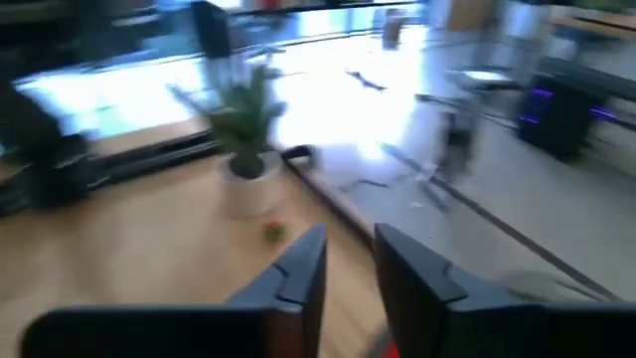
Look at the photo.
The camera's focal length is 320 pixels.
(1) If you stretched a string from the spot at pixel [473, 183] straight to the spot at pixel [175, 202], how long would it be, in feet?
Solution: roughly 6.4 feet
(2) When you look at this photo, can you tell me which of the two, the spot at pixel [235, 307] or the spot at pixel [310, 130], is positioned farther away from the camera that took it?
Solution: the spot at pixel [310, 130]
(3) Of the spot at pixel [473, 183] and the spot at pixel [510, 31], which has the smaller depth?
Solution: the spot at pixel [473, 183]
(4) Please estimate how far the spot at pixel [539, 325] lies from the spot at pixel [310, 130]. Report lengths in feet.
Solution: roughly 8.1 feet
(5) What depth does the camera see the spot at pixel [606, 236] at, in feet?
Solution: roughly 5.8 feet
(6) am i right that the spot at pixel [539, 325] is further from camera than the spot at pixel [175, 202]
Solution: no
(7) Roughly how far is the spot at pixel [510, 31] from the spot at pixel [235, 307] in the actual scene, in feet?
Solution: roughly 13.7 feet
